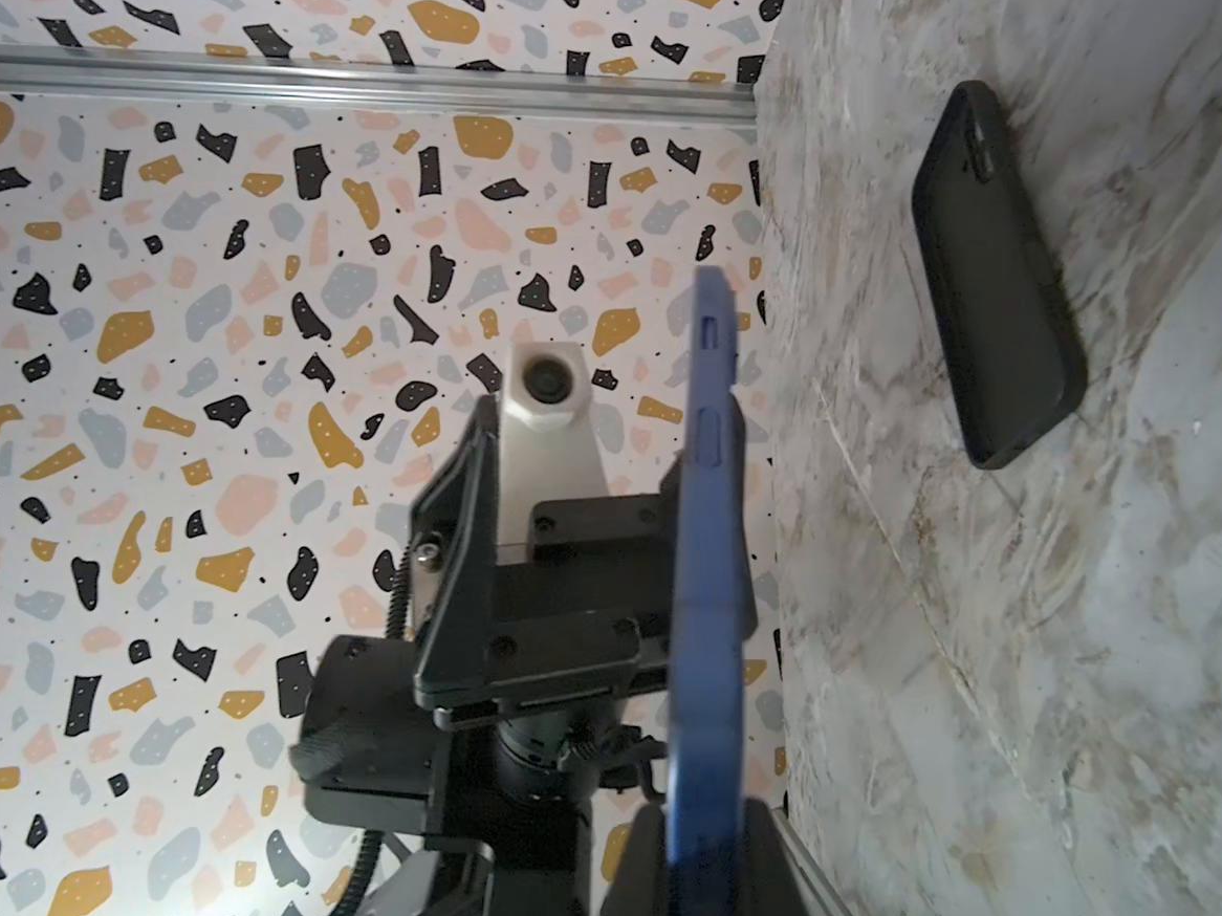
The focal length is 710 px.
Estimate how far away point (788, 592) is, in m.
0.652
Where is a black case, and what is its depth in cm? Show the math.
Position in the image: (996, 280)
Endpoints: (951, 92), (1035, 442)
Size in pixels = √((1035 - 951)² + (442 - 92)²) = 360 px
Physical size ≈ 15.6 cm
Distance = focal length · physical size / size in pixels = 710 · 15.6 / 360 = 30.8 cm
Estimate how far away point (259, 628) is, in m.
0.695
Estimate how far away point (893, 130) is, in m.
0.409
